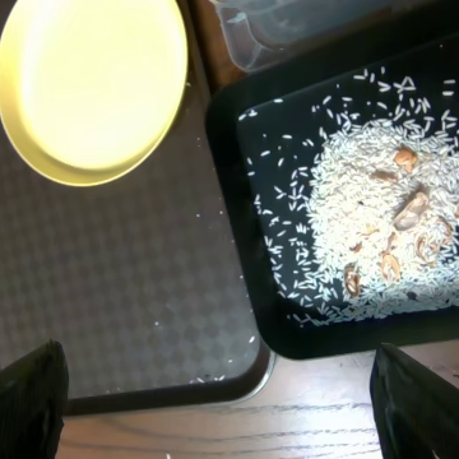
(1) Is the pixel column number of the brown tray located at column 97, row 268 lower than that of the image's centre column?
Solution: yes
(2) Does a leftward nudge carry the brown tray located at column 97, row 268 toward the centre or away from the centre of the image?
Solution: away from the centre
